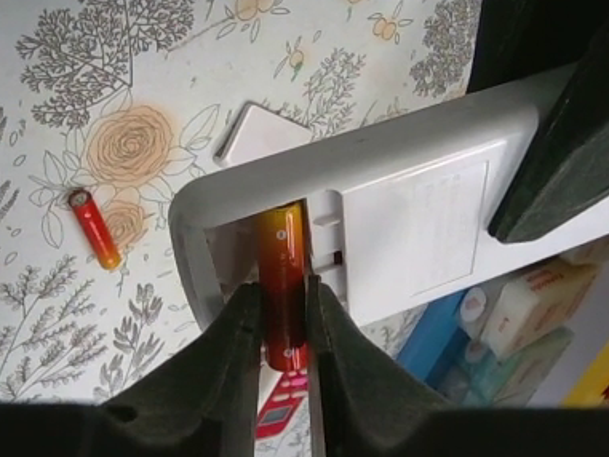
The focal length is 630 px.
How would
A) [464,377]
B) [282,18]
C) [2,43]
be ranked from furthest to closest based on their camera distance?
1. [464,377]
2. [282,18]
3. [2,43]

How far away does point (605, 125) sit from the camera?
12.2 cm

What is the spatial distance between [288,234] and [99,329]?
0.224m

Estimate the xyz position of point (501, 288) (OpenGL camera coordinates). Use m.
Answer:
(0.162, -0.049, -0.521)

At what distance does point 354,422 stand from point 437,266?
9.0 cm

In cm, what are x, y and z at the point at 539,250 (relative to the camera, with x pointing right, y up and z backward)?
(6.2, -0.6, -16.6)

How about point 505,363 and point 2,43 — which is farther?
point 505,363

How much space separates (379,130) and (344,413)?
73 mm

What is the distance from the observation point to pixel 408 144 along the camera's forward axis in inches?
5.09

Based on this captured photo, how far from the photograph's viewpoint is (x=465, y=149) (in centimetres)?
13.2

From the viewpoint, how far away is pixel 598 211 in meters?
0.163

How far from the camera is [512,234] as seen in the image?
14.6 centimetres

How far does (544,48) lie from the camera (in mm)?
147

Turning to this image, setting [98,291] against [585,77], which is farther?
[98,291]

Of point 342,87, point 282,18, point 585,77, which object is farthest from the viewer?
point 342,87

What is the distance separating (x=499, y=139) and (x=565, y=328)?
1.736 feet

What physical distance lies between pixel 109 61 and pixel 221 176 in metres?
0.137

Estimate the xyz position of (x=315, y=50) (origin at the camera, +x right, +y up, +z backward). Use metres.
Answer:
(0.005, 0.085, -0.299)

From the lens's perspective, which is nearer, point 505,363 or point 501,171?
point 501,171

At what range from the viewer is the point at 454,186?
0.137 metres

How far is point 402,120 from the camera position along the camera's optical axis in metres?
0.134

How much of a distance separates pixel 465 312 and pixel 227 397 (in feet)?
1.621

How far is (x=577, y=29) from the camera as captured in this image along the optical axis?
0.147m
